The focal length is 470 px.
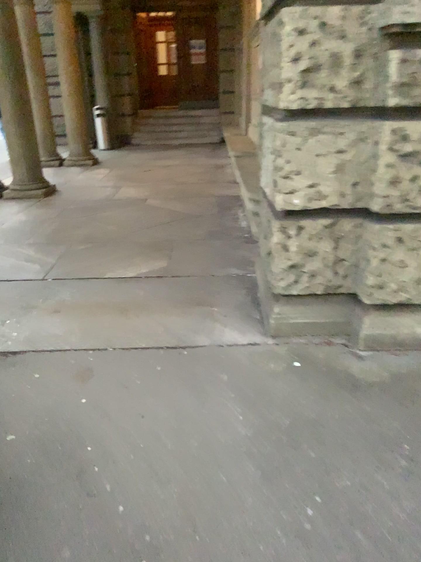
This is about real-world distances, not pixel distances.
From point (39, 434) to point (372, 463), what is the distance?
1.44 metres

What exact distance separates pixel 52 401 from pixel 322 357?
1.44 metres

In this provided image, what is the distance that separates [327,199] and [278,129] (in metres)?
0.45

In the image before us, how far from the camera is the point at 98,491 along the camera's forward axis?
1784 mm

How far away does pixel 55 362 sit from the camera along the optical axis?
103 inches

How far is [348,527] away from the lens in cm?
162

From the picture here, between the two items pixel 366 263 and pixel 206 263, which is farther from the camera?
pixel 206 263

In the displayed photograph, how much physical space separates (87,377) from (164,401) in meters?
0.48

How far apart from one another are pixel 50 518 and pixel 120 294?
1.90 metres

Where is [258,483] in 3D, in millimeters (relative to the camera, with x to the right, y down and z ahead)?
(191, 808, 1809)

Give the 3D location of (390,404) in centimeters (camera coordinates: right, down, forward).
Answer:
(86, 61, 221)

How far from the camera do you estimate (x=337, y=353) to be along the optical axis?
103 inches

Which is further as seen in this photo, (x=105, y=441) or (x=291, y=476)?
(x=105, y=441)

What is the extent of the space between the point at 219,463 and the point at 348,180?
1543 mm

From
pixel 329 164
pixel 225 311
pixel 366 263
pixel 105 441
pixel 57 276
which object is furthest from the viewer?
pixel 57 276

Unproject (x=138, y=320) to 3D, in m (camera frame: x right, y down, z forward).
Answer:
(-0.47, 0.30, 3.05)

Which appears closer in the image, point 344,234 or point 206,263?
point 344,234

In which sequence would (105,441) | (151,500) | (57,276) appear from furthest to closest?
(57,276)
(105,441)
(151,500)

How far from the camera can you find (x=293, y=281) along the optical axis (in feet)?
8.88

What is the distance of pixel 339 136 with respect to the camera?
2350 millimetres

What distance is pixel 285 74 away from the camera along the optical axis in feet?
7.52

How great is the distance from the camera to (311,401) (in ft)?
7.38

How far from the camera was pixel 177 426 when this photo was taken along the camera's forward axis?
2.12 m
